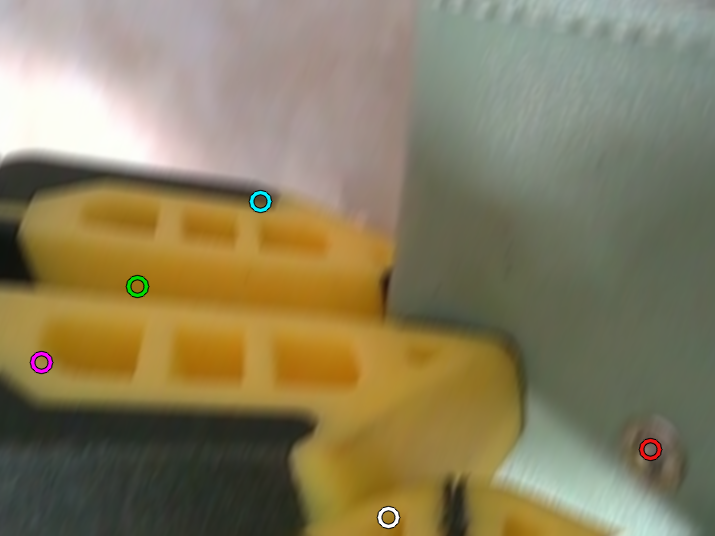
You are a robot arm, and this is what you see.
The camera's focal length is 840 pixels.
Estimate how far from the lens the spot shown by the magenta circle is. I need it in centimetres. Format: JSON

{"estimate_cm": 8.5}

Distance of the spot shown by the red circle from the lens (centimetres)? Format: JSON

{"estimate_cm": 9.3}

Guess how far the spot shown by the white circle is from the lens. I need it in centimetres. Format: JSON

{"estimate_cm": 8.2}

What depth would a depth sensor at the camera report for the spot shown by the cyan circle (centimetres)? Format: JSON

{"estimate_cm": 13.6}

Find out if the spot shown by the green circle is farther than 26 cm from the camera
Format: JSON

{"estimate": false}

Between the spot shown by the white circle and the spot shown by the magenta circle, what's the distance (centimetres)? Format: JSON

{"estimate_cm": 3.6}

